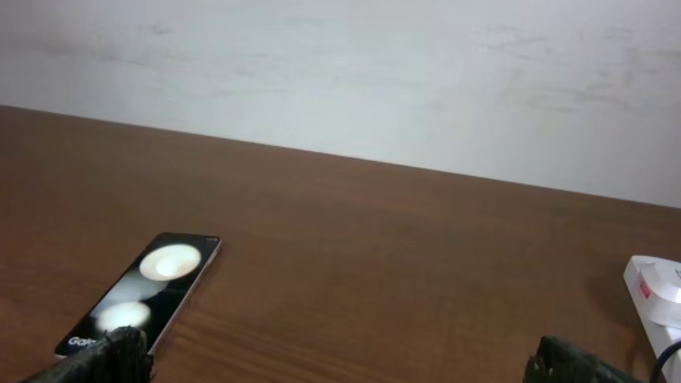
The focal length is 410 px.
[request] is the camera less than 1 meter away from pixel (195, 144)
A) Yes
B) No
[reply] A
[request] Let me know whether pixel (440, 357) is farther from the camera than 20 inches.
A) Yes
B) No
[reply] B
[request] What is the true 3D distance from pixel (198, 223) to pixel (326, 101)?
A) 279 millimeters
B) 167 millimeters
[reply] A
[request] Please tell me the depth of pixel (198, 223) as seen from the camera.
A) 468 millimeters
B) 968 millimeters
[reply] A
